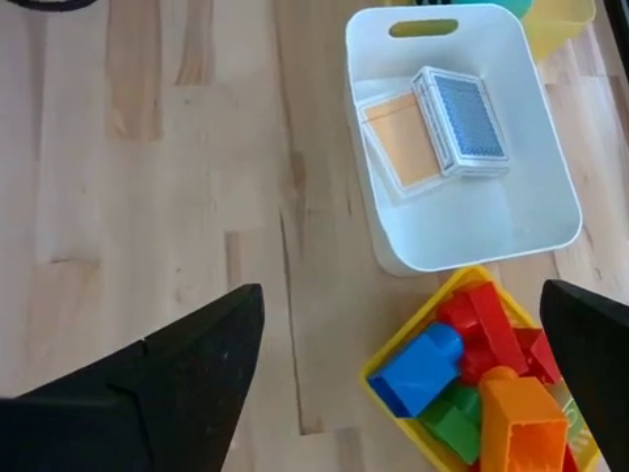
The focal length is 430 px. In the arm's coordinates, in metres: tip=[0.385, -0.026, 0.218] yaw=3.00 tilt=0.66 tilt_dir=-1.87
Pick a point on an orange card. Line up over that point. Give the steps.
Orange card: at (401, 142)
Going straight down, the gripper lands at: (349, 343)
Gap right in the image ≈ 0.037 m
Gap up in the image ≈ 0.158 m
Image right, in the arm's axes = (cos(yaw), sin(yaw)) = (cos(3.00), sin(3.00)) = (-0.990, 0.141)
Image up, in the arm's axes = (-sin(yaw), cos(yaw)) = (-0.141, -0.990)
Move = gap right * image right + gap up * image up = 0.037 * (-0.990, 0.141) + 0.158 * (-0.141, -0.990) = (-0.059, -0.151) m
Target = tip + move = (0.385, -0.026) + (-0.059, -0.151) = (0.326, -0.177) m
Distance to move = sqrt((-0.059)^2 + (-0.151)^2) = 0.162 m
Lined up to begin with (within 0.02 m)? 0.162 >= 0.02, so no
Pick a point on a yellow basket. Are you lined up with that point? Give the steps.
Yellow basket: at (406, 344)
Going straight down, the gripper lands at: (349, 343)
Gap right in the image ≈ 0.029 m
Gap up in the image ≈ -0.003 m
Image right, in the arm's axes = (cos(yaw), sin(yaw)) = (cos(3.00), sin(3.00)) = (-0.990, 0.141)
Image up, in the arm's axes = (-sin(yaw), cos(yaw)) = (-0.141, -0.990)
Move = gap right * image right + gap up * image up = 0.029 * (-0.990, 0.141) + (-0.003) * (-0.141, -0.990) = (-0.028, 0.007) m
Target = tip + move = (0.385, -0.026) + (-0.028, 0.007) = (0.357, -0.019) m
Distance to move = sqrt((-0.028)^2 + 0.007^2) = 0.029 m
Lined up (within 0.02 m)? 0.029 >= 0.02, so no
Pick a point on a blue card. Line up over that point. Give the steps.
Blue card: at (464, 118)
Going straight down, the gripper lands at: (349, 343)
Gap right in the image ≈ 0.086 m
Gap up in the image ≈ 0.175 m
Image right, in the arm's axes = (cos(yaw), sin(yaw)) = (cos(3.00), sin(3.00)) = (-0.990, 0.141)
Image up, in the arm's axes = (-sin(yaw), cos(yaw)) = (-0.141, -0.990)
Move = gap right * image right + gap up * image up = 0.086 * (-0.990, 0.141) + 0.175 * (-0.141, -0.990) = (-0.110, -0.161) m
Target = tip + move = (0.385, -0.026) + (-0.110, -0.161) = (0.275, -0.187) m
Distance to move = sqrt((-0.110)^2 + (-0.161)^2) = 0.195 m
Lined up to begin with (within 0.02 m)? 0.195 >= 0.02, so no
